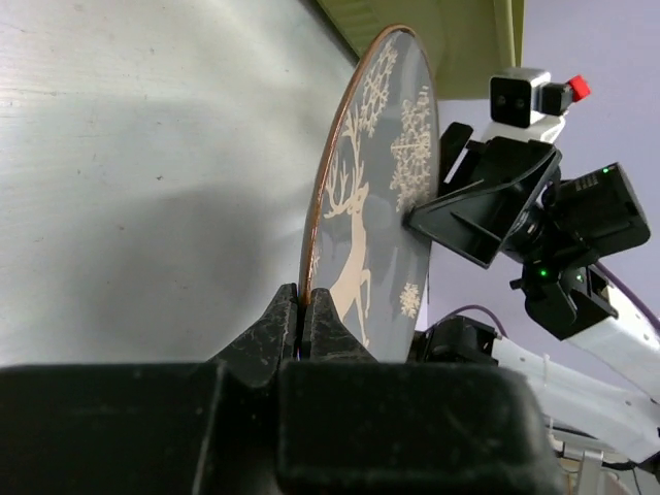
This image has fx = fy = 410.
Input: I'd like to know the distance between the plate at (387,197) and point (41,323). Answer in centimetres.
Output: 18 centimeters.
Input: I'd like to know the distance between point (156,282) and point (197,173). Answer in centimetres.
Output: 7 centimeters.
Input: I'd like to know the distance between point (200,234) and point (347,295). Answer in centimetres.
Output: 11 centimeters.
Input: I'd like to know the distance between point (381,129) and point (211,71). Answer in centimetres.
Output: 13 centimeters.
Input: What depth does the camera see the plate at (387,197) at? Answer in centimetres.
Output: 24 centimeters.
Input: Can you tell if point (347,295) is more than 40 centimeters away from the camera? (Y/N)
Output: N.
